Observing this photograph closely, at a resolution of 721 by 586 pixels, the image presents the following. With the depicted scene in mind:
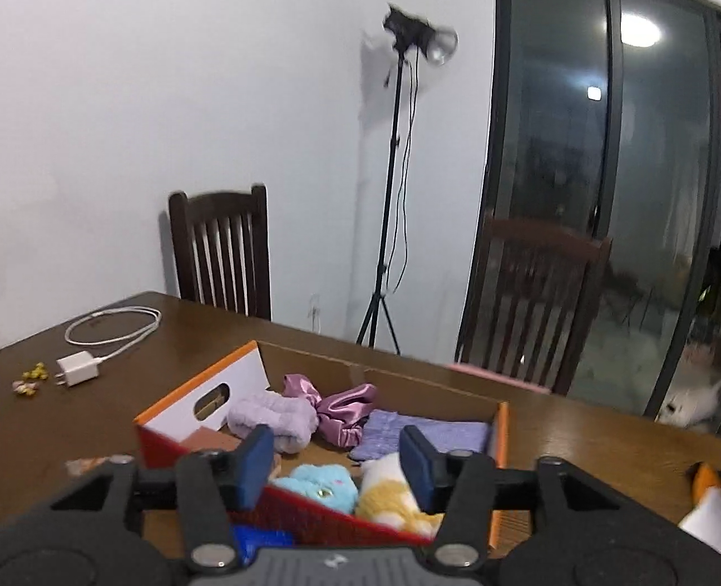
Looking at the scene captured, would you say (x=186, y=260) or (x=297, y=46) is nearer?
(x=186, y=260)

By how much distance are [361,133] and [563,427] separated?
170.3cm

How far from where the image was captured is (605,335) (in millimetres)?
1868

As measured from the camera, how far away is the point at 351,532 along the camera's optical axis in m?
0.265

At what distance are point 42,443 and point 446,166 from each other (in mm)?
1811

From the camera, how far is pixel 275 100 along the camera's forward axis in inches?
48.59

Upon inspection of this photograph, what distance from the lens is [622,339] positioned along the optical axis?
1.830m

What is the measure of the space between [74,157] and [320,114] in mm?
1057

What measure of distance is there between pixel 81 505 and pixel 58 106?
82.3 cm

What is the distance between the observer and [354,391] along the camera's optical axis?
45.5cm

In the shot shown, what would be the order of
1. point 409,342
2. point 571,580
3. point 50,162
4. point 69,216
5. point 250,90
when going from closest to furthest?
1. point 571,580
2. point 50,162
3. point 69,216
4. point 250,90
5. point 409,342

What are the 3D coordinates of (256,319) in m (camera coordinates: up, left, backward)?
(-0.050, 0.201, -0.783)

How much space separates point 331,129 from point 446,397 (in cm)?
144.6

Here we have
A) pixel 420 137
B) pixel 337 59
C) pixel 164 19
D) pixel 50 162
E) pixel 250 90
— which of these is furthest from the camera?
pixel 420 137

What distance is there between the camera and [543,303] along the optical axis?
128.9cm

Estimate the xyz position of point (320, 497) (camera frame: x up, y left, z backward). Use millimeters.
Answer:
(-167, 32, -308)

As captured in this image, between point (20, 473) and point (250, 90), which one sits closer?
point (20, 473)

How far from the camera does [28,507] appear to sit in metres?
0.264

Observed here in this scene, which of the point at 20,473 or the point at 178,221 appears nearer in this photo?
the point at 20,473

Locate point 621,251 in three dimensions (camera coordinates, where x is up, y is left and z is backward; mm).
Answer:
(232, -1272, -1727)

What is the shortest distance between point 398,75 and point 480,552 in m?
1.814

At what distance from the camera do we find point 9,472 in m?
0.296

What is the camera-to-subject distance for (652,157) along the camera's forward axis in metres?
1.538
